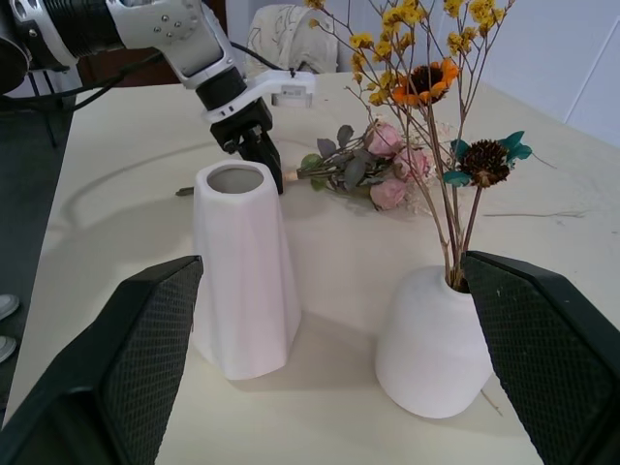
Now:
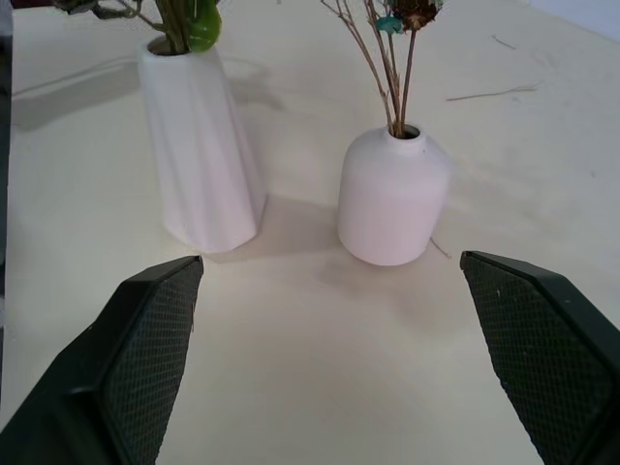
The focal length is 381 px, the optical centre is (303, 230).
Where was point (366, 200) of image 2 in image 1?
[415, 351]
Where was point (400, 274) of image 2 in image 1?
[442, 428]
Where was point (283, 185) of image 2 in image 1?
[317, 302]
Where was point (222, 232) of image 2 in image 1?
[251, 360]
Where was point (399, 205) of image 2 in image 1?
[452, 363]
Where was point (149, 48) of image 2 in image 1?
[208, 179]
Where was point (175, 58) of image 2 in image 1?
[232, 196]
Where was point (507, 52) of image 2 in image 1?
[548, 173]
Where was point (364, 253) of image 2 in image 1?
[404, 400]
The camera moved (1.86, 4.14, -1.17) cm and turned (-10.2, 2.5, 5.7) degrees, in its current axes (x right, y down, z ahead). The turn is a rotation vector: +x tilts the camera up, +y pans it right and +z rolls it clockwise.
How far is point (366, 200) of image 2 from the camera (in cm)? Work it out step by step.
Same point in image 1: (415, 351)
Lens distortion: small
Corrected for the turn = (415, 351) rotated by (10.2, -2.5, -5.7) degrees = (401, 269)
Parallax in y = 269 − 200 = 69 px
Pixels from centre = 269 − 230 = 39 px
Depth = (focal length × move down − pixels from centre × move ahead) / parallax = (381 × 4.14 − 39 × (-1.17)) / 69 = (1577.34 − (-45.63)) / 69 = 1622.97 / 69 = 23.5 cm
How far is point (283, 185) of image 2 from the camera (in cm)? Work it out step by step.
Same point in image 1: (317, 302)
Lens distortion: small
Corrected for the turn = (317, 302) rotated by (10.2, -2.5, -5.7) degrees = (304, 233)
Parallax in y = 233 − 185 = 48 px
Pixels from centre = 233 − 230 = 3 px
Depth = (focal length × move down − pixels from centre × move ahead) / parallax = (381 × 4.14 − 3 × (-1.17)) / 48 = (1577.34 − (-3.51)) / 48 = 1580.85 / 48 = 32.9 cm
